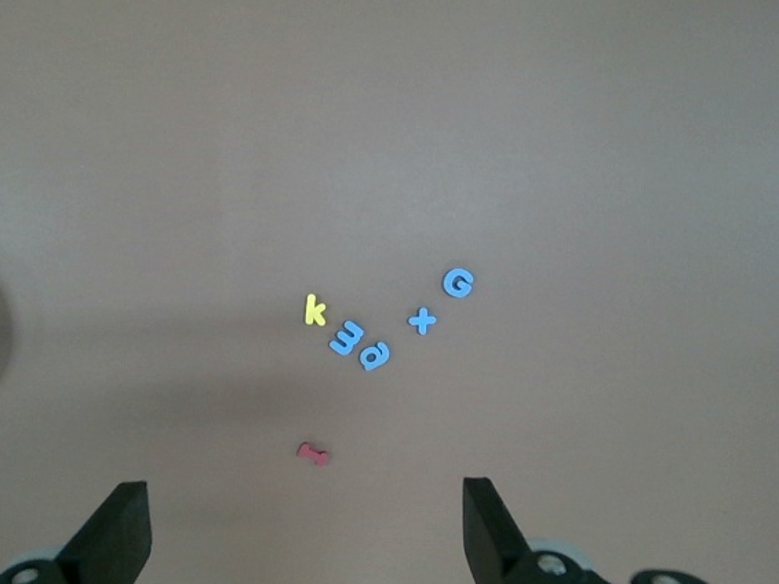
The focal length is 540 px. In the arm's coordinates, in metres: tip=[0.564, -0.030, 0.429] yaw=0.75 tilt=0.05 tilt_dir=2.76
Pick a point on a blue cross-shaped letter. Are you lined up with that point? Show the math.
Blue cross-shaped letter: at (422, 320)
Spot straight below the gripper: (336, 322)
Offset right in the picture ≈ 0.095 m
Offset up in the picture ≈ 0.002 m
Picture right, in the arm's axes = (cos(yaw), sin(yaw)) = (cos(0.75), sin(0.75)) = (0.732, 0.682)
Picture up, in the arm's axes = (-sin(yaw), cos(yaw)) = (-0.682, 0.732)
Move = offset right × picture right + offset up × picture up = 0.095 × (0.732, 0.682) + 0.002 × (-0.682, 0.732) = (0.068, 0.066) m
Target = tip + move = (0.564, -0.030) + (0.068, 0.066) = (0.632, 0.036) m
Length of the move = √(0.068² + 0.066²) = 0.095 m
Lined up (within 0.02 m)? 0.095 ≥ 0.02, so no
